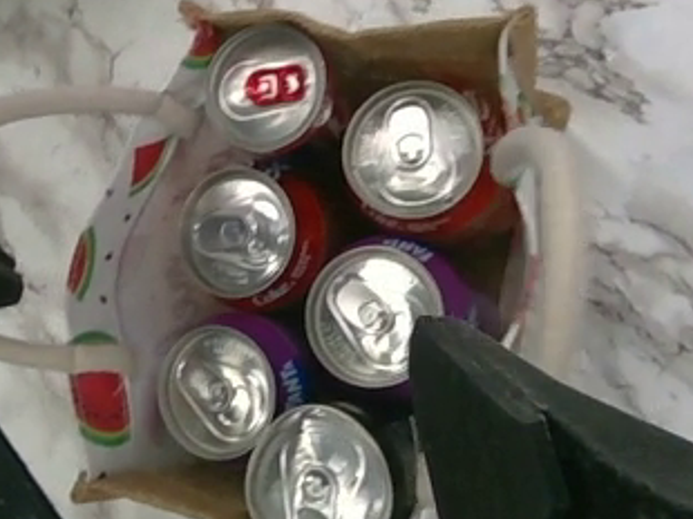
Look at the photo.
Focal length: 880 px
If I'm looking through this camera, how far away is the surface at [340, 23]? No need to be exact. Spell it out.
forty-eight centimetres
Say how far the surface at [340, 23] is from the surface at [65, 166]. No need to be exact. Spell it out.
nineteen centimetres
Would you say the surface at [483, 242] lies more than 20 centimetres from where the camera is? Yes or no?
yes
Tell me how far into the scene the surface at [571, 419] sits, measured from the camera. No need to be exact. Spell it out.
ten centimetres
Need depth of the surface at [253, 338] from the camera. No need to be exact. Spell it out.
thirty-five centimetres
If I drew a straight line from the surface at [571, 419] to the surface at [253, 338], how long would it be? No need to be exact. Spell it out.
twenty-six centimetres
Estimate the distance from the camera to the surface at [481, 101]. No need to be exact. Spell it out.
thirty-four centimetres
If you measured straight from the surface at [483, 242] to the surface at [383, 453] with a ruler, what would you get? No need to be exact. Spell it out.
eleven centimetres
